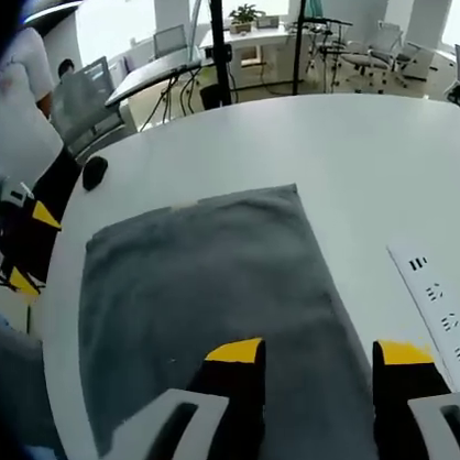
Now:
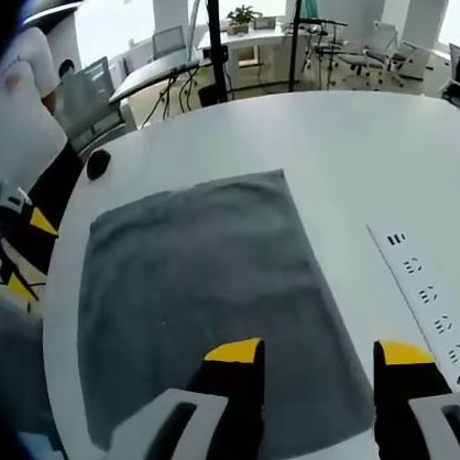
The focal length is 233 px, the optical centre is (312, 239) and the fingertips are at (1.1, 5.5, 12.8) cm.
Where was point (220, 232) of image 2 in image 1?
[228, 256]
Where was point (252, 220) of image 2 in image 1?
[262, 243]
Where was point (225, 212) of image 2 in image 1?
[232, 233]
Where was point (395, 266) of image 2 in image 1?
[417, 293]
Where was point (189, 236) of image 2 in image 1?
[194, 258]
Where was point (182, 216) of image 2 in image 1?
[185, 236]
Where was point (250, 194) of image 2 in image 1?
[260, 213]
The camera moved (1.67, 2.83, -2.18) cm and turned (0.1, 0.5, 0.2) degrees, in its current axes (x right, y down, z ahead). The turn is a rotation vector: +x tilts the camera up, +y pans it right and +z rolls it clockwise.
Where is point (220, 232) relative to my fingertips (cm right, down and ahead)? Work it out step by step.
In image 1: (228, 256)
Lens distortion: small
Corrected for the turn = (228, 256) rotated by (-0.1, -0.5, -0.2) degrees = (226, 257)
Shift in y = 257 - 232 = 25 px
Pixels from centre = 257 - 239 = 18 px
Depth = (focal length * move down - pixels from centre * move ahead) / shift = (233 * 2.83 - 18 * (-2.18)) / 25 = (659.39 - (-39.24)) / 25 = 698.63 / 25 = 27.9 cm
Right of the camera: about -11.6 cm
Down from the camera: about -0.8 cm
From the fingertips = (right, down, depth) - fingertips = (-11.6, -0.8, 27.9) - (1.1, 5.5, 12.8) = (-12.7, -6.3, 15.1) cm
Would closing now pinch that exact spot? no
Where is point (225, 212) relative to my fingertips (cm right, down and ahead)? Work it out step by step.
In image 1: (232, 233)
Lens distortion: small
Corrected for the turn = (232, 233) rotated by (-0.1, -0.5, -0.2) degrees = (230, 234)
Shift in y = 234 - 212 = 22 px
Pixels from centre = 234 - 239 = -5 px
Depth = (focal length * move down - pixels from centre * move ahead) / shift = (233 * 2.83 - (-5) * (-2.18)) / 22 = (659.39 - 10.9) / 22 = 648.49 / 22 = 29.5 cm
Right of the camera: about -11.7 cm
Down from the camera: about -3.5 cm
From the fingertips = (right, down, depth) - fingertips = (-11.7, -3.5, 29.5) - (1.1, 5.5, 12.8) = (-12.8, -9.0, 16.7) cm
Would closing now pinch that exact spot? no
